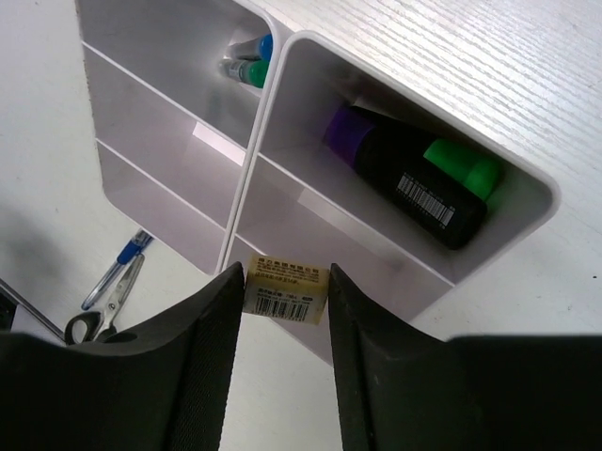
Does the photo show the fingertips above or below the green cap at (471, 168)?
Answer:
below
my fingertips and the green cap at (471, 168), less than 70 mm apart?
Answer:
no
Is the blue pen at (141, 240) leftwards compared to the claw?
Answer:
yes
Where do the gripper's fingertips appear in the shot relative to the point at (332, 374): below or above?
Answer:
above
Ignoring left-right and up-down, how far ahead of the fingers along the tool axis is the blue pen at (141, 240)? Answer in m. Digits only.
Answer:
0.114
